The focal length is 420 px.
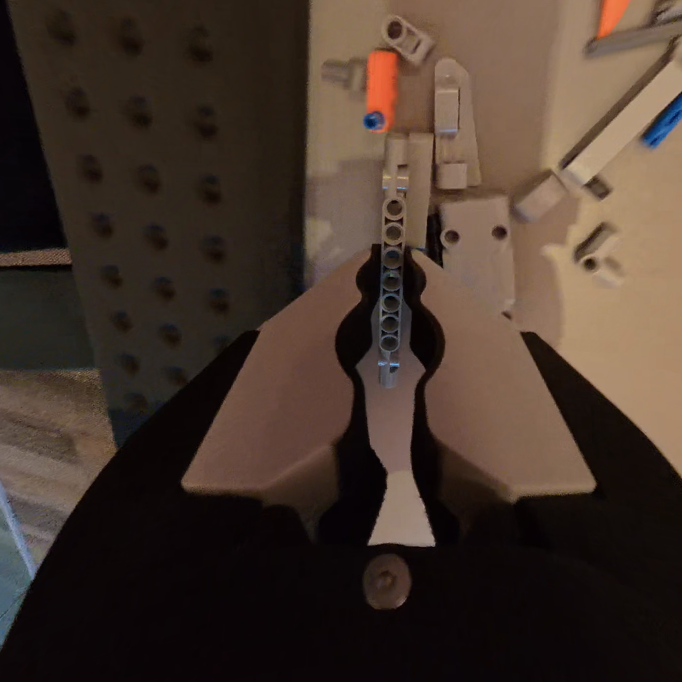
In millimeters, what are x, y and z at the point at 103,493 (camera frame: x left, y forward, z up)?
(34, 70, -22)

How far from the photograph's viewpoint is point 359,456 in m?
0.082

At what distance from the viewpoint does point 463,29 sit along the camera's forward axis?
0.112 metres

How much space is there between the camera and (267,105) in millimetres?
129

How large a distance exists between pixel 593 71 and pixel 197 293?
15.6 centimetres

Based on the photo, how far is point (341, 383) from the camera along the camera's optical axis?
0.272ft

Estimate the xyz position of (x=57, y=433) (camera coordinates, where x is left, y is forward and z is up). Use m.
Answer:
(0.973, 1.664, -0.303)

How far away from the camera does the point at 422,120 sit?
0.423 feet

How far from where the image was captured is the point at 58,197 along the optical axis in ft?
0.556

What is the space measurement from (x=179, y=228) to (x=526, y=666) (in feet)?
0.513

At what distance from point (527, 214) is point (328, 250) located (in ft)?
0.247

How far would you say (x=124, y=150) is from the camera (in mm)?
149

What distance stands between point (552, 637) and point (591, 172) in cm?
11.9

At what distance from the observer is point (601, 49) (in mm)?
101

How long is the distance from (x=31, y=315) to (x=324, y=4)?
379 mm

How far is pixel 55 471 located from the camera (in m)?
1.805

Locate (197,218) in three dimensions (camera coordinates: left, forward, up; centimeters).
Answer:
(5.0, 15.4, 4.5)
